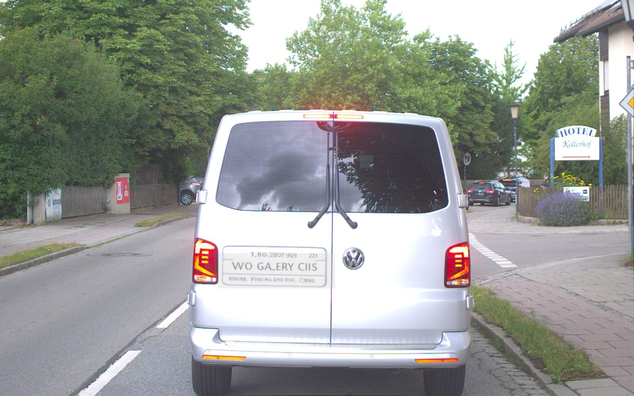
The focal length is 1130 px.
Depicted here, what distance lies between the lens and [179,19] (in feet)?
159

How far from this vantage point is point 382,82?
7706 centimetres

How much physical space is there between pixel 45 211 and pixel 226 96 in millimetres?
14445

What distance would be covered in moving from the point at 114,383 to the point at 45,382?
1.73 feet

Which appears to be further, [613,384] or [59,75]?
[59,75]

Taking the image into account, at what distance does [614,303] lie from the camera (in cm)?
1271

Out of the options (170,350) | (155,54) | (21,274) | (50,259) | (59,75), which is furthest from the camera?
(155,54)

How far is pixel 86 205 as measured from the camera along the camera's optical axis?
37978 mm

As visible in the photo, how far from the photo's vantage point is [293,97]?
79900 millimetres

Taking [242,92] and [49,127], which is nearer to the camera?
[49,127]

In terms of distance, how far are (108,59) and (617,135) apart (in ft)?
59.8

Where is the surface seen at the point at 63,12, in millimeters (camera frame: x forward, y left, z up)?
(44125, 9804, 7034)

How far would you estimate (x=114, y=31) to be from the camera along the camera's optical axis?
44641mm

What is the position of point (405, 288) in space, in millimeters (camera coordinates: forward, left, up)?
(6976, -560, -581)

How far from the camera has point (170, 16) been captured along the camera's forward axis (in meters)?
45.3

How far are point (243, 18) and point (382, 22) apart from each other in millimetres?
28955

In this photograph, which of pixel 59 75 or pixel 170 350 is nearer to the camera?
pixel 170 350

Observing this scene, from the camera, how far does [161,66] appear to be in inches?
1783

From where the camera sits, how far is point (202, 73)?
4604 centimetres

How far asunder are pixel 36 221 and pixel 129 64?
1252 centimetres

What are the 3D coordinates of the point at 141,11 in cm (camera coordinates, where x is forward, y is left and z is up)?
(4542, 697, 727)

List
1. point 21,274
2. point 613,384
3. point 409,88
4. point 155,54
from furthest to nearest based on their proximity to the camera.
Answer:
1. point 409,88
2. point 155,54
3. point 21,274
4. point 613,384

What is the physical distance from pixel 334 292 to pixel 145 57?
38.0 meters
